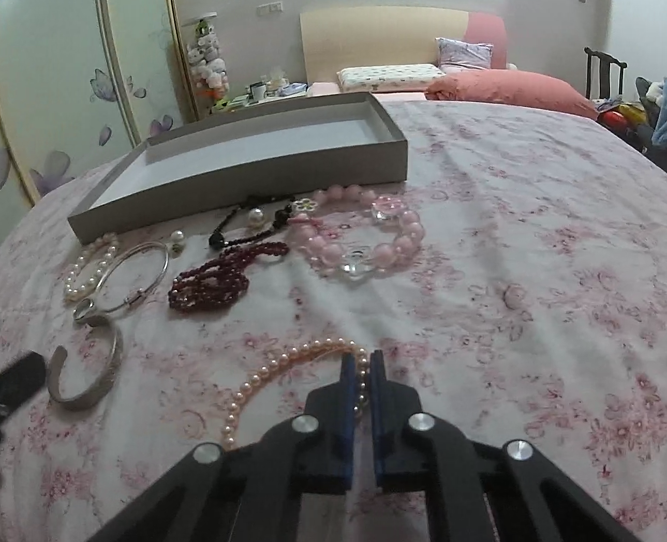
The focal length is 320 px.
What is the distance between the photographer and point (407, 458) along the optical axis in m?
0.066

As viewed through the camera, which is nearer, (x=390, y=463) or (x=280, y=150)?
(x=390, y=463)

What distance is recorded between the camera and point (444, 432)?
6.9 centimetres

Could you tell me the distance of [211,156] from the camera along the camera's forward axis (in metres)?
0.346

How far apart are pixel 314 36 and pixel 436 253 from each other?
224.2cm

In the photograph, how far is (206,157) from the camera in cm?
34.8

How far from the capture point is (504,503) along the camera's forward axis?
52 millimetres

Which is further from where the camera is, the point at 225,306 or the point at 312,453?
the point at 225,306

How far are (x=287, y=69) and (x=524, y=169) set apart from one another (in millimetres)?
2227

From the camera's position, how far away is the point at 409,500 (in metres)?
0.087

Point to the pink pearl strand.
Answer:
[281, 374]

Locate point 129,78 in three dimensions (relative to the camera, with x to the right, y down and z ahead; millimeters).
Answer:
(-1115, -1029, 1199)

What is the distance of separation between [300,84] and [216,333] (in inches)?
87.47

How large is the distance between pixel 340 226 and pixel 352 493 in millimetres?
156

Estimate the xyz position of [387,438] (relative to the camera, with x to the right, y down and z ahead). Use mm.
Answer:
(13, 43, 73)

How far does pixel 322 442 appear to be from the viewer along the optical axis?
7.4 centimetres

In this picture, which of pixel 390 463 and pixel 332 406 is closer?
pixel 390 463

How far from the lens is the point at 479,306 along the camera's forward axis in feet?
0.475

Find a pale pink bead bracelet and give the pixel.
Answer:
(364, 239)
